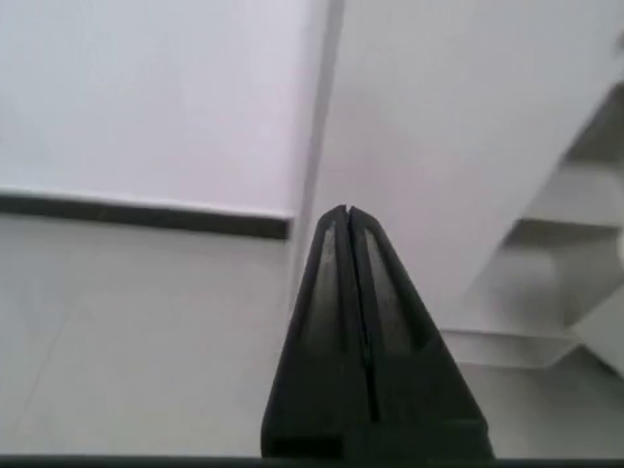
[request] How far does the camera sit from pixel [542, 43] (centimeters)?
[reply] 28.8 centimeters
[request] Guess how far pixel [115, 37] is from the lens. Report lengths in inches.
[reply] 20.5 inches
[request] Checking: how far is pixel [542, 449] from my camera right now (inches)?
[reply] 25.9 inches
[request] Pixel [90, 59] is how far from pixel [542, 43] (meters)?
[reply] 0.519 meters
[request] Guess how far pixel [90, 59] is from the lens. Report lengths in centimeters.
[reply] 54.0 centimeters
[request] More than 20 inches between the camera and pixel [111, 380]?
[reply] yes
